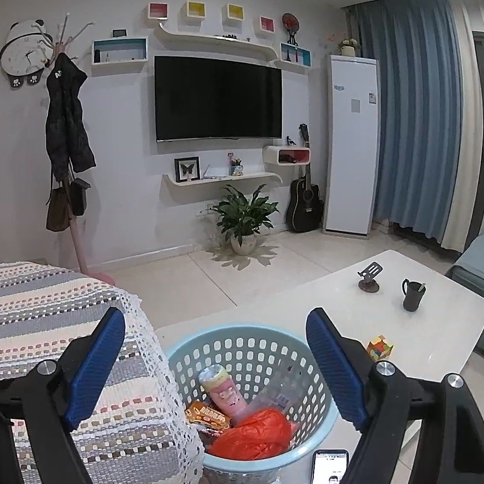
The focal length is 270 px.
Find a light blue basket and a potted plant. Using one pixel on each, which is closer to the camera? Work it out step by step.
Light blue basket: at (249, 352), depth ≈ 46.4 cm
Potted plant: at (241, 220), depth ≈ 193.3 cm
Comparison: 46.4 < 193.3
Answer: light blue basket
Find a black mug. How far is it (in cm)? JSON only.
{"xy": [414, 290], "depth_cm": 77.2}
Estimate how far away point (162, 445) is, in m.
0.207
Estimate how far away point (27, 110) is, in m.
1.303
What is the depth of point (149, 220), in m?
1.984
